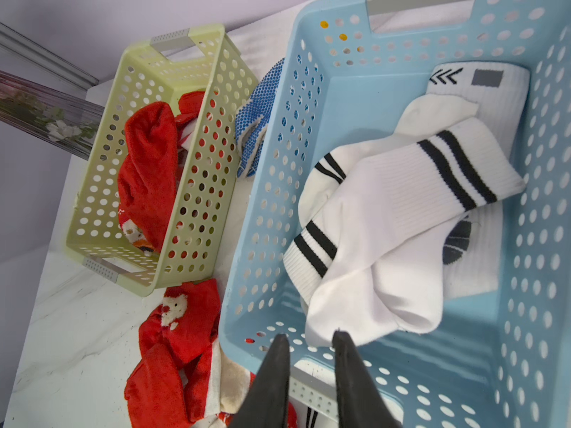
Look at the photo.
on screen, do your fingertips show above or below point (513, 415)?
above

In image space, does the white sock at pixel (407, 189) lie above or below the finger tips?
above

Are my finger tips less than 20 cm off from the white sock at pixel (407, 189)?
yes

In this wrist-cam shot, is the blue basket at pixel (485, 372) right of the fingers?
yes

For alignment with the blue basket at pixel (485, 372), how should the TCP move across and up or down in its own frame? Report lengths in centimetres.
right by 13.7, down by 10.3

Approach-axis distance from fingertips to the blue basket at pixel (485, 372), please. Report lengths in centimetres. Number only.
5.3

